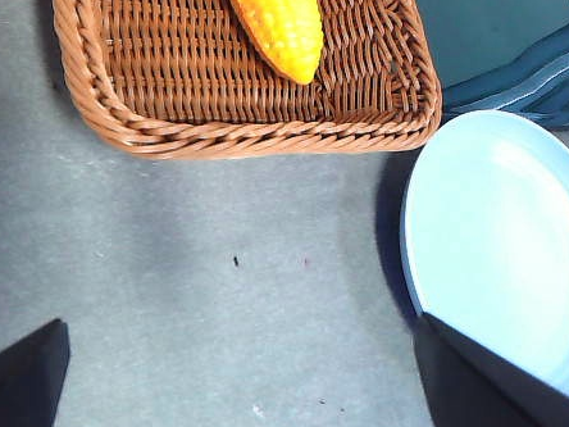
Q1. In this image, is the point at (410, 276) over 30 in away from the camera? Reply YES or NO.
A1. NO

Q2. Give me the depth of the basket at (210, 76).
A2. Roughly 12.5 in from the viewpoint.

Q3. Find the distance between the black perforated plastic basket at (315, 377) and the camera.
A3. This image doesn't seem to have a black perforated plastic basket in it.

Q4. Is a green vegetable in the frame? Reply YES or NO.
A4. NO

